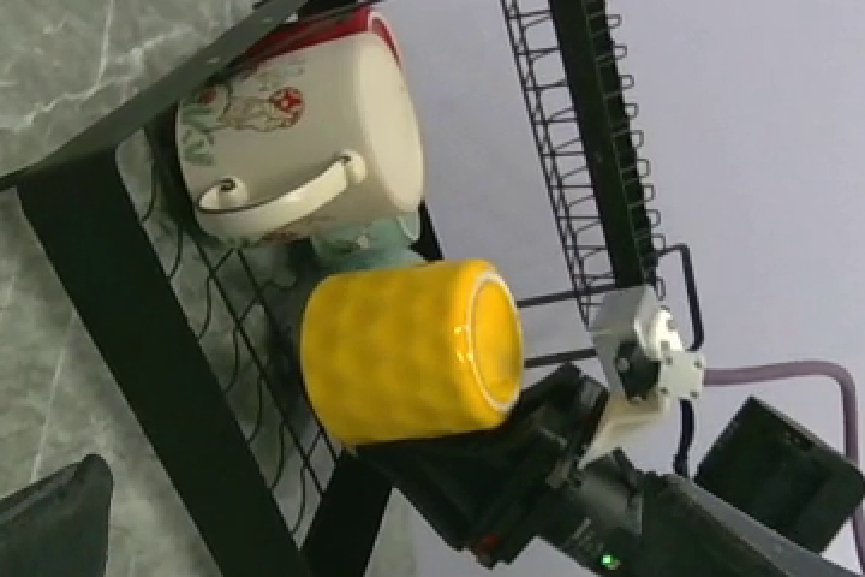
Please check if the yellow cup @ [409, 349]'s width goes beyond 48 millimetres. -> Yes
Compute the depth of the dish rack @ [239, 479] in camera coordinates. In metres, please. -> 0.457 metres
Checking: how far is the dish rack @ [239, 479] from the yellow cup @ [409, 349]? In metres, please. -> 0.107 metres
